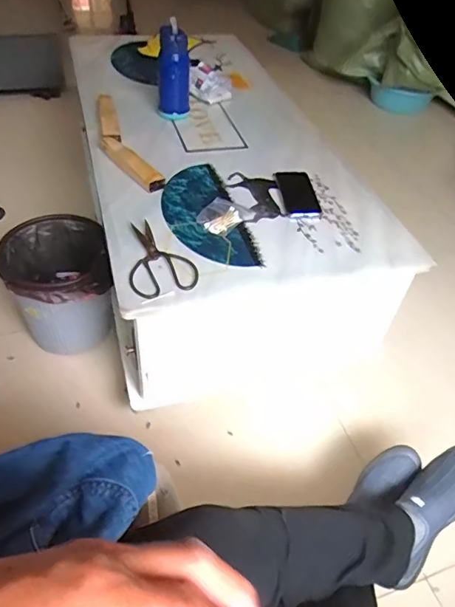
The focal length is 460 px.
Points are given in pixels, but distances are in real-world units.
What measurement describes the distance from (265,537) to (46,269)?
87.6 cm

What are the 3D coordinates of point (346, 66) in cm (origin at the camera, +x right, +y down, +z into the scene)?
(61.2, -121.5, 238.5)

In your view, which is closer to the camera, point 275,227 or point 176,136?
point 275,227

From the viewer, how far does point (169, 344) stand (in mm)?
863

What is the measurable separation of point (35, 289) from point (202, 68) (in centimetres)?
80.3

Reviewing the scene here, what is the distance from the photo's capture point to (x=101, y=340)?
1.170m

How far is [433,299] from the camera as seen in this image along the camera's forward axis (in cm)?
140.1

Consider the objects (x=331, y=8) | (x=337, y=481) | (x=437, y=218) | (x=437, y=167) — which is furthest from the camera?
(x=331, y=8)

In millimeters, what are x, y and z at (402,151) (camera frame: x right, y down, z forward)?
(777, -679, 2068)

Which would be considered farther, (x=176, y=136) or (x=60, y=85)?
(x=60, y=85)

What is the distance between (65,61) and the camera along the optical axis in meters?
2.072

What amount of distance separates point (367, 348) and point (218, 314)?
1.322 feet

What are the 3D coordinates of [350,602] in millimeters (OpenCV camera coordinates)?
(165, 400, 620)

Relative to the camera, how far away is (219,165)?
3.602 feet

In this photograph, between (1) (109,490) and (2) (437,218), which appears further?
(2) (437,218)

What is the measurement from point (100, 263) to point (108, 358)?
10.10 inches

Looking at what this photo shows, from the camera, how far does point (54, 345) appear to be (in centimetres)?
113.1

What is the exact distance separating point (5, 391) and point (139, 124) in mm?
754

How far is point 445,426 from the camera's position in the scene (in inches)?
44.16

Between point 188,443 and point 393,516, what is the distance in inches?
18.63

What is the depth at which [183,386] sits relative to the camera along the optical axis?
962 mm

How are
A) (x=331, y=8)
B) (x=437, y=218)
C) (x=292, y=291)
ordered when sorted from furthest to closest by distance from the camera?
(x=331, y=8)
(x=437, y=218)
(x=292, y=291)

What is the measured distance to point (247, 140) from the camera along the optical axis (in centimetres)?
117.1
